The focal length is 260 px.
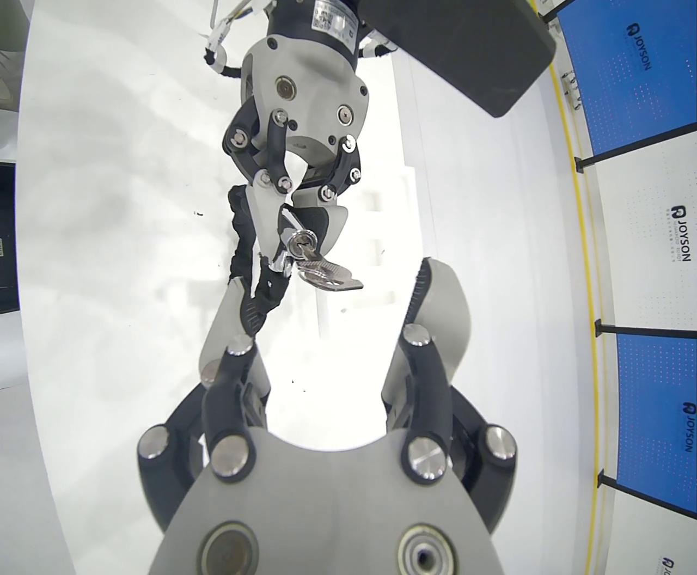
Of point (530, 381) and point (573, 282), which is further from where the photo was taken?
point (573, 282)

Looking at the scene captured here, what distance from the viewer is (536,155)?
1.768 m

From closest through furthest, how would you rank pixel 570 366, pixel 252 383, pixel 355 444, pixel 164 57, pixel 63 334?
1. pixel 252 383
2. pixel 63 334
3. pixel 164 57
4. pixel 355 444
5. pixel 570 366

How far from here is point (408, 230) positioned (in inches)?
18.93

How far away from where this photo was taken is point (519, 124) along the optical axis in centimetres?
169.5

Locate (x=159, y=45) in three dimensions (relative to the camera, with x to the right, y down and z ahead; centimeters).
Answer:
(-26.2, -34.0, 35.0)

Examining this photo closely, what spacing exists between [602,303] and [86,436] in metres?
3.188

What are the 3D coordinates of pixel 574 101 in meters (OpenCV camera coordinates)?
(1.994, -1.493, 1.973)

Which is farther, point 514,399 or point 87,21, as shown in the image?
point 514,399

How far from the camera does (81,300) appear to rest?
30.6 centimetres

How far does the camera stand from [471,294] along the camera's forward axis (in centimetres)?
144.0

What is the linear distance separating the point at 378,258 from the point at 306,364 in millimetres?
217

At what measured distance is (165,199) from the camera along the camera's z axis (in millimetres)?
349

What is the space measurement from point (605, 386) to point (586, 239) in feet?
4.591

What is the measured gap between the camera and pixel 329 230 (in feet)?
0.556

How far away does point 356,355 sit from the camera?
465 mm

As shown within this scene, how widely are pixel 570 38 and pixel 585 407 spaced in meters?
3.069

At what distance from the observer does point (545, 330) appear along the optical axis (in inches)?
69.04

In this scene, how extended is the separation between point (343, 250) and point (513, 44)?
0.355m

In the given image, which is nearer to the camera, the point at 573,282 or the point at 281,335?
the point at 281,335

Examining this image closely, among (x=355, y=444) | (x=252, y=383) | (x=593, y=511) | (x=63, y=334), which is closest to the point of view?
(x=252, y=383)

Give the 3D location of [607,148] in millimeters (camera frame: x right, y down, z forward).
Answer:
(2121, -1019, 1831)

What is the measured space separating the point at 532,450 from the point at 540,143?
7.135ft
